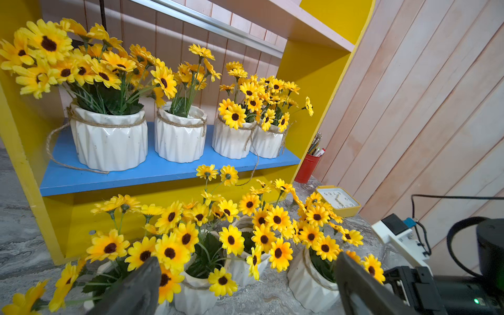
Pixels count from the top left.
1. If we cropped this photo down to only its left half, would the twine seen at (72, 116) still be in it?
yes
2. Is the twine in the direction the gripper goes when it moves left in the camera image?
yes
